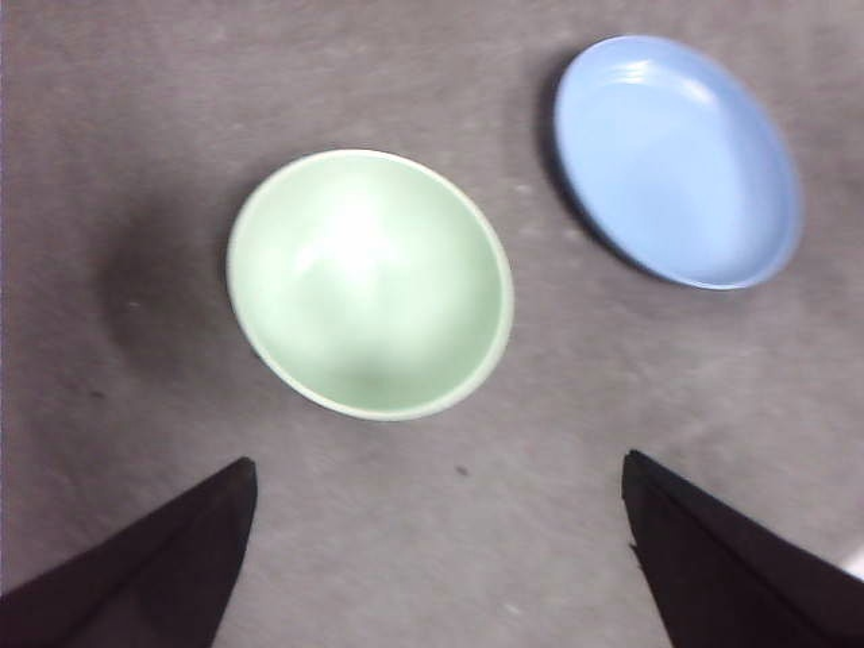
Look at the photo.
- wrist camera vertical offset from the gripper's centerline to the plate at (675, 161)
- 25 mm up.
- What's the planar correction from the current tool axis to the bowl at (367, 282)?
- 43 mm to the left; 29 mm down.
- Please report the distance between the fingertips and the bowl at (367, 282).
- 236 mm.
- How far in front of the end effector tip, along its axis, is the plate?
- 368 mm.
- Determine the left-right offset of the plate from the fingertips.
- 173 mm to the right.
